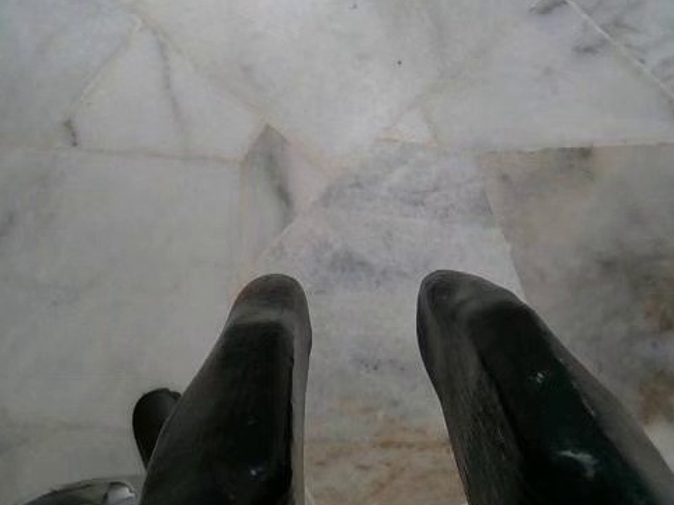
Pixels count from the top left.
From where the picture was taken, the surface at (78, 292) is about 63.0 cm away.
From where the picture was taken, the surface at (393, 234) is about 68.1 cm away.
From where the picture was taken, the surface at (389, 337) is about 66.8 cm away.
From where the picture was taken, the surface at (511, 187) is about 70.6 cm away.
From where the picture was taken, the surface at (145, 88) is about 66.2 cm away.
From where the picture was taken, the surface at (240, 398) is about 6.2 cm away.
